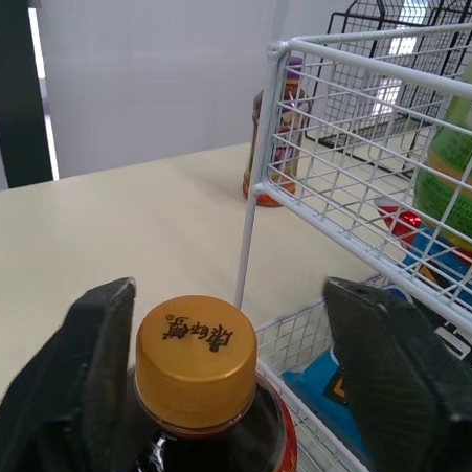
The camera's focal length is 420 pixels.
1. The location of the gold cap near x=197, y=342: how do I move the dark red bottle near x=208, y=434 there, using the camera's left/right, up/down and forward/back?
0.1 inches to the left, 0.9 inches up, 0.1 inches back
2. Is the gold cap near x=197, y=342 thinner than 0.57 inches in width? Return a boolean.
false
